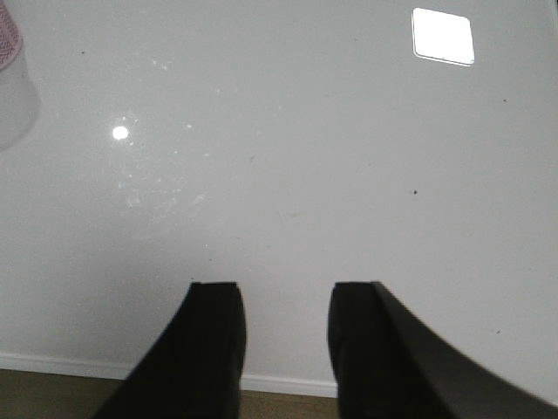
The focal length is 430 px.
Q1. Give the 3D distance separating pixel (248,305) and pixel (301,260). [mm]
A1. 55 mm

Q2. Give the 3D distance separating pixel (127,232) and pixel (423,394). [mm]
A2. 296 mm

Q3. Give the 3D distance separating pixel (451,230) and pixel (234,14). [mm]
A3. 301 mm

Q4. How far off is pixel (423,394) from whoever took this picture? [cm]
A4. 7.1 cm

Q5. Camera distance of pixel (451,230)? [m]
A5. 0.380 m

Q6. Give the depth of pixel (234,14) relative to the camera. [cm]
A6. 44.4 cm

